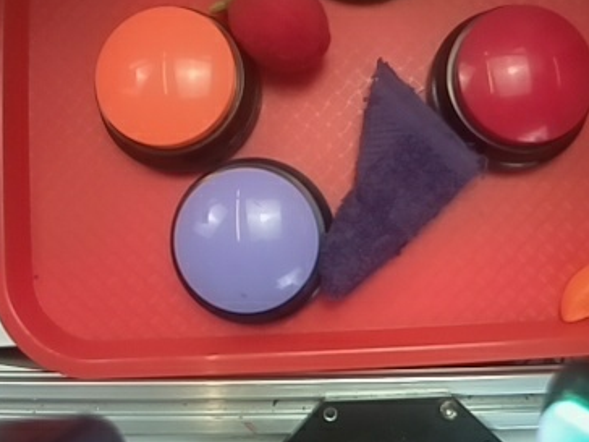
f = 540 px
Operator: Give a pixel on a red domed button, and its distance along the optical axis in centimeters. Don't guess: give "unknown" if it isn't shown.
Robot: column 516, row 80, 26 cm
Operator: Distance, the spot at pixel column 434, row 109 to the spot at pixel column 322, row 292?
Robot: Roughly 11 cm
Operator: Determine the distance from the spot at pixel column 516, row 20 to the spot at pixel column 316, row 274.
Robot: Roughly 16 cm
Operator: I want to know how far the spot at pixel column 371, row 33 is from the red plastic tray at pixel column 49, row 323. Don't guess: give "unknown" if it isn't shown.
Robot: Roughly 24 cm
